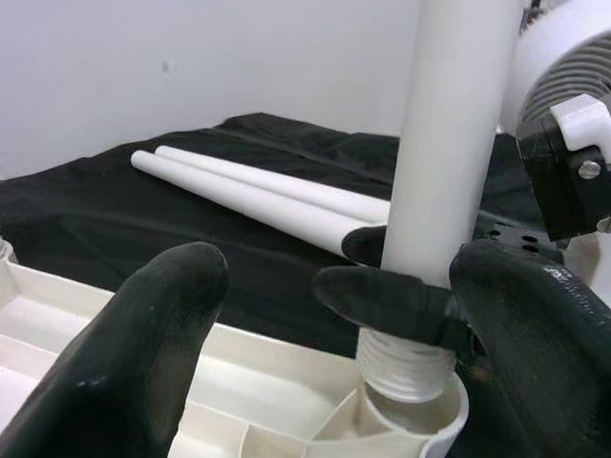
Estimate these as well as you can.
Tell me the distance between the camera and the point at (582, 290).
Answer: 67 millimeters
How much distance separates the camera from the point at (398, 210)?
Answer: 156 millimeters
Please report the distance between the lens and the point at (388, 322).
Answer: 147 millimeters
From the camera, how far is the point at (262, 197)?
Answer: 349 millimeters
